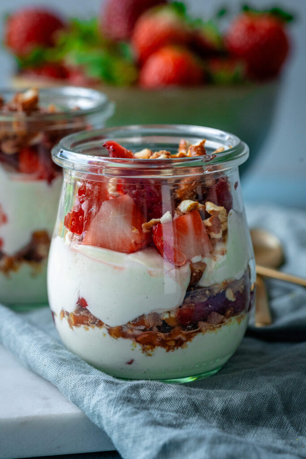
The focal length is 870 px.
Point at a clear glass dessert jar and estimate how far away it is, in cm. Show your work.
Position in the image: (152, 250)
Endpoints: (148, 127), (156, 378)
Apparent span = √((156 - 148)² + (378 - 127)²) = 251 px
Actual span ≈ 8.7 cm
Depth = focal length × actual span / apparent span = 870 × 8.7 / 251 = 30.2 cm
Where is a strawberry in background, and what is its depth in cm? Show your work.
Position in the image: (259, 41)
Endpoints: (256, 11), (264, 78)
Apparent span = √((264 - 256)² + (78 - 11)²) = 67 px
Actual span ≈ 3.8 cm
Depth = focal length × actual span / apparent span = 870 × 3.8 / 67 = 49.3 cm
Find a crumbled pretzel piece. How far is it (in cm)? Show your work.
Position in the image: (215, 220)
Endpoints: (212, 202), (217, 238)
Apparent span = √((217 - 212)² + (238 - 202)²) = 36 px
Actual span ≈ 1.3 cm
Depth = focal length × actual span / apparent span = 870 × 1.3 / 36 = 31.4 cm
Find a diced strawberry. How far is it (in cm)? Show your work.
Position in the image: (117, 227)
Endpoints: (84, 235), (144, 220)
Apparent span = √((144 - 84)² + (235 - 220)²) = 62 px
Actual span ≈ 2.1 cm
Depth = focal length × actual span / apparent span = 870 × 2.1 / 62 = 29.5 cm
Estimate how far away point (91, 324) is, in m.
0.306
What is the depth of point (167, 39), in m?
0.469
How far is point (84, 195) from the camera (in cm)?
30.5
